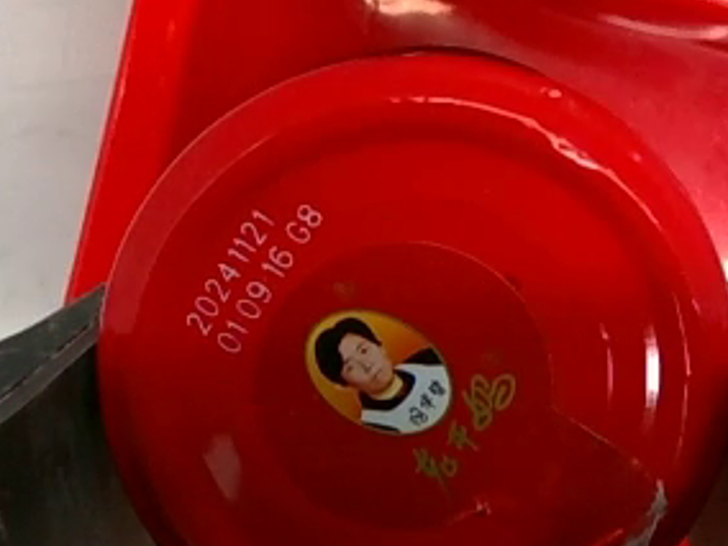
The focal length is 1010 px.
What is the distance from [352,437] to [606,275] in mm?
30

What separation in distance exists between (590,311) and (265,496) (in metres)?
0.038

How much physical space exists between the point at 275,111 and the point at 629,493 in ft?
0.173

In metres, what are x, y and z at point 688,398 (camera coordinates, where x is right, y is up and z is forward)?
(0.033, -0.013, 0.102)

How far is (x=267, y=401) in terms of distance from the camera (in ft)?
0.344

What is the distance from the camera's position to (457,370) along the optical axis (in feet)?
0.336

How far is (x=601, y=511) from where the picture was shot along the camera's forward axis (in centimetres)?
10.4

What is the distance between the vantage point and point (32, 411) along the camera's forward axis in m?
0.097

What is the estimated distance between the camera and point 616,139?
0.100 meters

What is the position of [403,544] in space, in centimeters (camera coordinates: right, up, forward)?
(0.4, -2.8, 10.7)

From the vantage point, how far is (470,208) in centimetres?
10.0

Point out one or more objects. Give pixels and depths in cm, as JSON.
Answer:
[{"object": "squat red-lidded dark jar", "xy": [416, 352], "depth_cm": 10.2}]

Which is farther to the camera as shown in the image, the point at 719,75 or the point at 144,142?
the point at 719,75

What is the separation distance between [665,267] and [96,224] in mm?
100

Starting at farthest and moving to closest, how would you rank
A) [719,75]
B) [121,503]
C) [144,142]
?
[719,75]
[144,142]
[121,503]

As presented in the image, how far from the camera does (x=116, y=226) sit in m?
0.168

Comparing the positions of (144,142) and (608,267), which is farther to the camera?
(144,142)

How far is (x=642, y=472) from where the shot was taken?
0.103 meters
